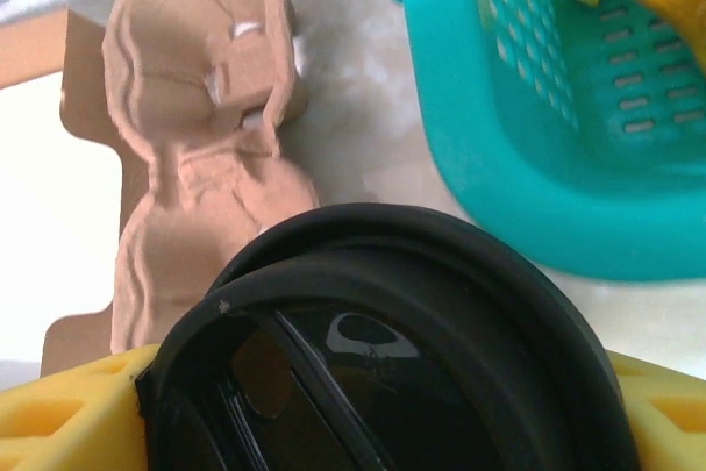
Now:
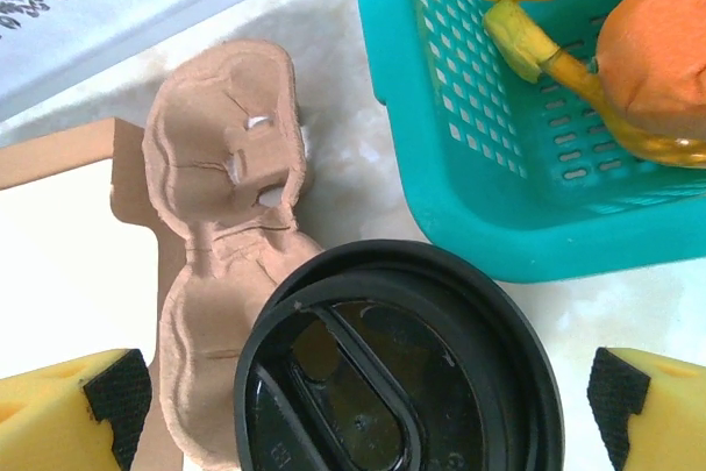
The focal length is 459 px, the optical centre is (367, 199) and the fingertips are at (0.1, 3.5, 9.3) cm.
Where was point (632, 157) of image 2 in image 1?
out of view
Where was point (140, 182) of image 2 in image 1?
[98, 91]
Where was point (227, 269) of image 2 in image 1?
[197, 200]
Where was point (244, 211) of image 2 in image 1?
[224, 135]
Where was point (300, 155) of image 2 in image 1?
[288, 61]
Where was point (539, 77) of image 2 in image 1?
out of view
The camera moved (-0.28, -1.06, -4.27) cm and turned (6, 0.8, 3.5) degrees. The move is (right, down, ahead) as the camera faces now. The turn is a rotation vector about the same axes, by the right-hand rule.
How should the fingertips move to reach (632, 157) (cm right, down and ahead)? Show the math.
In image 1: out of view, so can't triangulate
Depth ≈ 20.3 cm
Right of the camera = (x − centre x) × depth / focal length = (632 − 367) × 20.3 / 459 = 11.7 cm
Down from the camera = (y − centre y) × depth / focal length = (157 − 199) × 20.3 / 459 = -1.9 cm
From the fingertips = (right, down, depth) − fingertips = (11.7, -1.9, 20.3) − (0.1, 3.5, 9.3) = (11.6, -5.4, 11.0) cm
Between the fingers? no
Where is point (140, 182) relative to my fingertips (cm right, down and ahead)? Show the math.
In image 1: (98, 91)
Lens distortion: small
Without the rotation = (98, 91) rotated by (-6, -0.8, -3.5) degrees = (89, 157)
Shift in x = 89 − 140 = -51 px
Pixels from centre = 89 − 367 = -278 px
Depth = (focal length × move right − pixels from centre × move ahead) / shift = (459 × (-0.28) − (-278) × (-4.27)) / (-51) = (-128.52 − 1187.06) / (-51) = -1315.58 / (-51) = 25.8 cm
Right of the camera ≈ -12.9 cm
Down from the camera ≈ -1.0 cm
From the fingertips = (right, down, depth) − fingertips = (-12.9, -1.0, 25.8) − (0.1, 3.5, 9.3) = (-13.0, -4.5, 16.5) cm
Between the fingers? no
